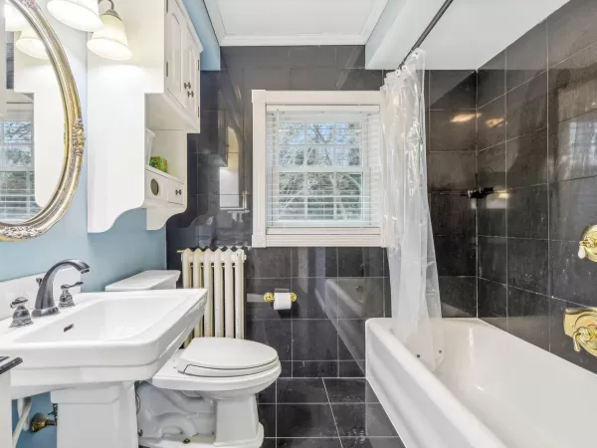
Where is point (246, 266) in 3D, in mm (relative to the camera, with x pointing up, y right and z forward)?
(-289, -364, 2199)

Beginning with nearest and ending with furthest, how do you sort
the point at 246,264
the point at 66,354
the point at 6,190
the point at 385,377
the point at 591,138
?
the point at 66,354
the point at 6,190
the point at 591,138
the point at 385,377
the point at 246,264

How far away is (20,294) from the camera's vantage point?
0.98 metres

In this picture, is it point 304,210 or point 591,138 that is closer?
point 591,138

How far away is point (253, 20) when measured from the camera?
202 cm

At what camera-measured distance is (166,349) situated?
2.92 ft

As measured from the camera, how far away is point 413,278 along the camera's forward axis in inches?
71.7

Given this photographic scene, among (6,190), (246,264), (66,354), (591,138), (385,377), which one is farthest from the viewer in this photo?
(246,264)

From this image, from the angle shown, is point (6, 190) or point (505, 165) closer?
point (6, 190)

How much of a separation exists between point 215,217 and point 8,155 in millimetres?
1294

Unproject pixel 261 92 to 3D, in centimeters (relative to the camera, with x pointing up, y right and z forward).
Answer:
(90, -26, 219)

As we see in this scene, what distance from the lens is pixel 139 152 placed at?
136cm

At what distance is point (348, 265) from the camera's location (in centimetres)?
225

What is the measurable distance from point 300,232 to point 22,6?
67.2 inches

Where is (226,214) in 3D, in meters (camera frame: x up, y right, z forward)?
(0.07, -0.50, 2.19)

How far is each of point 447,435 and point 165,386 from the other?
115 cm

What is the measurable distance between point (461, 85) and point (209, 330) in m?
2.38

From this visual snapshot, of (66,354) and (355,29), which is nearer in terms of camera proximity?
(66,354)

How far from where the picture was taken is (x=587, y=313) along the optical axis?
1354 mm

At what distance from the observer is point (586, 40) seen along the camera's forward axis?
5.06ft

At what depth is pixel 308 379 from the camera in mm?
2213

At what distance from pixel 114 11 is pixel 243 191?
1.20 metres

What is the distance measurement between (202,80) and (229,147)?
1.67ft
